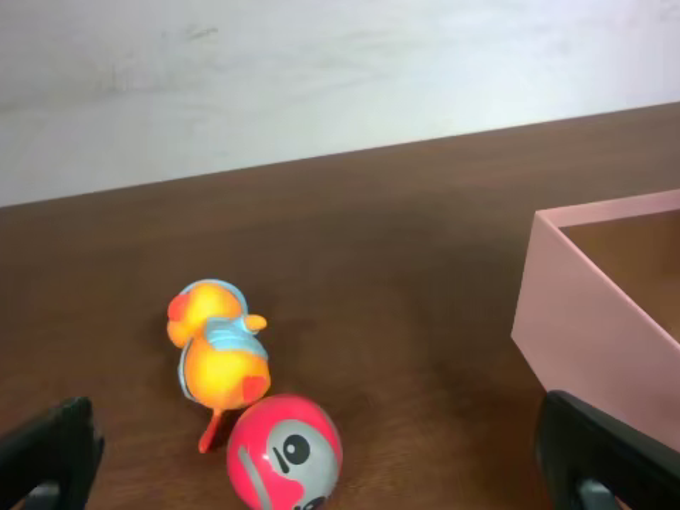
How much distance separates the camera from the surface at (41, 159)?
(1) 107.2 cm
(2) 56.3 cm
(2) 56.3 cm

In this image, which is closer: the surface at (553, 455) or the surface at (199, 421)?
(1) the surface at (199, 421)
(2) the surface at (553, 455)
(2) the surface at (553, 455)

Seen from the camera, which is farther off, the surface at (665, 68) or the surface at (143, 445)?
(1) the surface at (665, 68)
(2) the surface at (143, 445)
(1) the surface at (665, 68)

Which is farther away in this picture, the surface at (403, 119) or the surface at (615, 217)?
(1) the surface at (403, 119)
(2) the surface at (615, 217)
(1) the surface at (403, 119)

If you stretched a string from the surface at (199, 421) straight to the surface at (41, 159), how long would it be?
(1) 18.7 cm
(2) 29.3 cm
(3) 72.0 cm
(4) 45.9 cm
(4) 45.9 cm

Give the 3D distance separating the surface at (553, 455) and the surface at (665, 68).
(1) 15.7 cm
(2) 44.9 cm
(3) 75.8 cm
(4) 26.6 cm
(3) 75.8 cm

